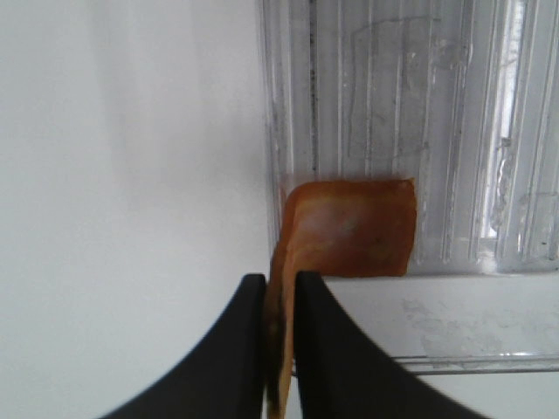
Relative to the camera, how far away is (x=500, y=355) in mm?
147

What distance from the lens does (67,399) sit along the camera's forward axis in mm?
211

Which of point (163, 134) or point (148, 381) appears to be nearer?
point (163, 134)

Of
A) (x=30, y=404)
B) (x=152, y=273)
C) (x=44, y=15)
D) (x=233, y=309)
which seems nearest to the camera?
(x=233, y=309)

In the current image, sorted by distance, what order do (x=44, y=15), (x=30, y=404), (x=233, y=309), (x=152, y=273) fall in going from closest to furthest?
(x=233, y=309)
(x=44, y=15)
(x=152, y=273)
(x=30, y=404)

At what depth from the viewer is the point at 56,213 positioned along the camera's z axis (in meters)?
0.18

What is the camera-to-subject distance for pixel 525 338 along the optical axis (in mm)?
153

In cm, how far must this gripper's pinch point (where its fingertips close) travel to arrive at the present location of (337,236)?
6.4

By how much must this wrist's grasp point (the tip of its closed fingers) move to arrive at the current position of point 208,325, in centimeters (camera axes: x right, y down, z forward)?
(-3.2, 3.0, 7.7)

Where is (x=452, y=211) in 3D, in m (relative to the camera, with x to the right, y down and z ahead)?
(0.072, 0.009, 0.179)

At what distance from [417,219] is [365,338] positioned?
0.11 meters

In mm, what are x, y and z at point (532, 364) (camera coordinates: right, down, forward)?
(84, 58, 143)

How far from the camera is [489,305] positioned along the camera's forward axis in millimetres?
193

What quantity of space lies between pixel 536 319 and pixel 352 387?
0.13m

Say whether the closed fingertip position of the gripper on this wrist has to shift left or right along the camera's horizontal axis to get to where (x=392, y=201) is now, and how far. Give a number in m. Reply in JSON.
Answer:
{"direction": "right", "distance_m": 0.046}

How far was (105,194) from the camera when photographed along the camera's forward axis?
17.8cm

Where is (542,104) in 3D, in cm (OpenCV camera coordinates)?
(10.0, -3.3, 16.5)

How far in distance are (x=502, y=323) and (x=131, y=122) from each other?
15.9cm

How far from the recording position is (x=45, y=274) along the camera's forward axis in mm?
190

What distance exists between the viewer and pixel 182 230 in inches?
7.21

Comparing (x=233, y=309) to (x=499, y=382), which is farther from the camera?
(x=499, y=382)

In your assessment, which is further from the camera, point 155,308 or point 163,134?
point 155,308

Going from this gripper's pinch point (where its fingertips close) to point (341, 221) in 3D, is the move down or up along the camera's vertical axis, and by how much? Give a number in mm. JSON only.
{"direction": "up", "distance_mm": 19}

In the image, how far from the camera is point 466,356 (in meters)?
0.15

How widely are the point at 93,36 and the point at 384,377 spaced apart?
0.15m

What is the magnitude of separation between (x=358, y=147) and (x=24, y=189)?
0.14 metres

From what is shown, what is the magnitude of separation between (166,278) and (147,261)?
11 mm
